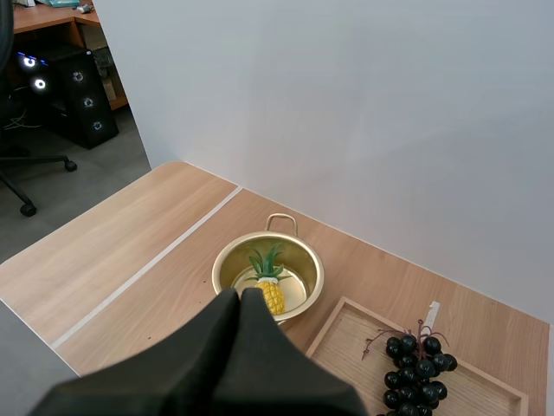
Where along the depth axis is the spot at pixel 42,31, counting from the camera? Use a full sentence.
In camera coordinates, the spot at pixel 42,31 has a depth of 2069 millimetres.
How far away from the viewer does the spot at pixel 119,46 sit? Use a full sentence.
The spot at pixel 119,46 lies at roughly 697 millimetres from the camera.
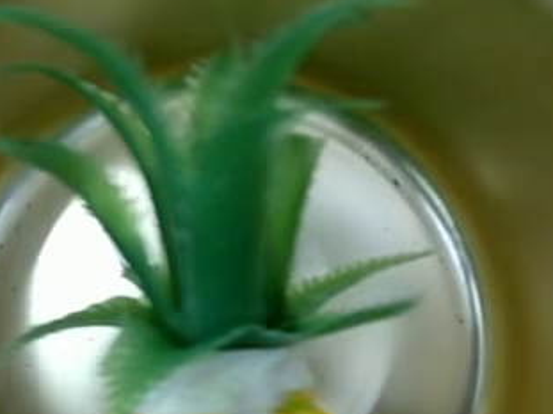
Where along the depth axis is the spot at pixel 352,77, counting from the camera? Use a full sentence.
In camera coordinates, the spot at pixel 352,77 has a depth of 148 millimetres.
How far away from the viewer does the spot at pixel 388,327 sit? Use a full sentence.
The spot at pixel 388,327 lies at roughly 152 millimetres from the camera.
